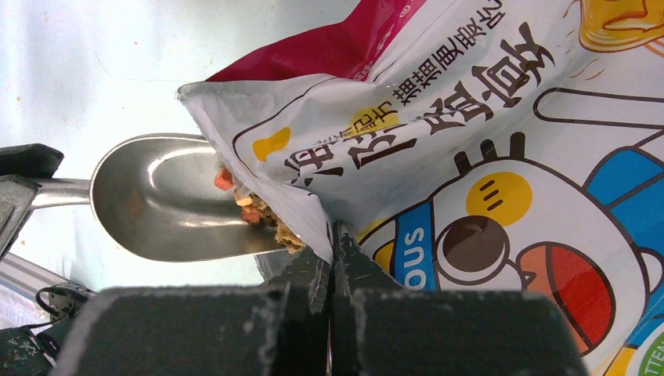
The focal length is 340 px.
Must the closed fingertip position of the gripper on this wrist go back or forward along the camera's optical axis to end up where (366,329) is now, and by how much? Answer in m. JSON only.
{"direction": "back", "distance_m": 0.116}

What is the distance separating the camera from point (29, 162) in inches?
7.08

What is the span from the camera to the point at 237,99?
0.174 metres

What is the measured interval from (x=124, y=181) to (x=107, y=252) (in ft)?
1.153

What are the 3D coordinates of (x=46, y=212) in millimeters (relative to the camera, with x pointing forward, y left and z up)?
(491, 424, -34)

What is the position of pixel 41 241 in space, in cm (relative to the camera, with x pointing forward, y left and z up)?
(50.7, 44.6, -7.9)

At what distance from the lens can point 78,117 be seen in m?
0.432

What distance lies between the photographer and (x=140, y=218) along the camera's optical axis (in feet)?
0.623

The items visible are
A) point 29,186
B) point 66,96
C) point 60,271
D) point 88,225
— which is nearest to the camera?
point 29,186

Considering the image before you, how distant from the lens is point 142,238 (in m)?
0.189

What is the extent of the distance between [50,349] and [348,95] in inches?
19.39

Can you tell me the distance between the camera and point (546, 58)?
0.673 ft

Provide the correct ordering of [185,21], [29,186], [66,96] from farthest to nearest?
[66,96]
[185,21]
[29,186]

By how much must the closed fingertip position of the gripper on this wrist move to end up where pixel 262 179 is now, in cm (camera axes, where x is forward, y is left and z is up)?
(0.1, 3.2, 2.1)

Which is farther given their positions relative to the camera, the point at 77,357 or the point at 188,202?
the point at 188,202

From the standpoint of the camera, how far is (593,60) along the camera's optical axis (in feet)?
0.661

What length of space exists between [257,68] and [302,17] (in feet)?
0.454

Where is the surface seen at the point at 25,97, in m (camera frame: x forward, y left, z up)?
(0.462, 0.429, 0.128)

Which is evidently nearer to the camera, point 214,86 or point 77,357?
point 77,357

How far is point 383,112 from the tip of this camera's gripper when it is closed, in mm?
90

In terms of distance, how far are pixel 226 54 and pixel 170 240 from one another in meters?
0.221

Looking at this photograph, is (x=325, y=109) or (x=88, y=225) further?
(x=88, y=225)

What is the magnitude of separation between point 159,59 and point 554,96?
0.378 metres

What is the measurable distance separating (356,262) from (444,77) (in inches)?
6.42

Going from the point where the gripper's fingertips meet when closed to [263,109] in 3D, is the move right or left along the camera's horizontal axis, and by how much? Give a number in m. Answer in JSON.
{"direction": "left", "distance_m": 0.037}

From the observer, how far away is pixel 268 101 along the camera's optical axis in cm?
18.0

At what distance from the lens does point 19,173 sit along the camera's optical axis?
18.1cm
